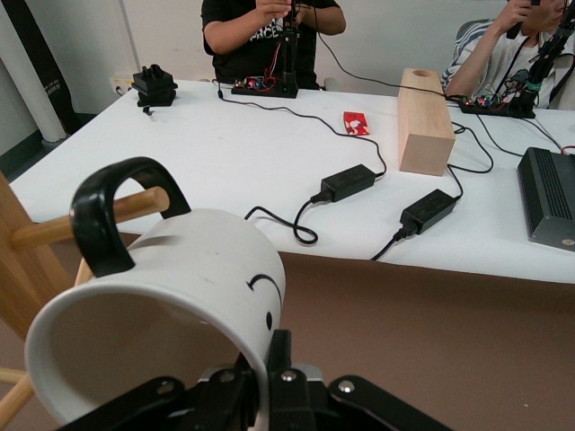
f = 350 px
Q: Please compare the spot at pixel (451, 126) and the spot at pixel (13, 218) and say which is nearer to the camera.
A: The spot at pixel (13, 218) is in front.
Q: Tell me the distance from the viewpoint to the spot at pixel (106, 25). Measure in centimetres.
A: Depth: 186.8 cm.
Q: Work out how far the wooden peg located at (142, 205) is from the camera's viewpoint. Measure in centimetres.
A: The depth is 13.5 cm.
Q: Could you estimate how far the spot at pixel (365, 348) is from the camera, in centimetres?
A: Somewhere near 44.4 cm.
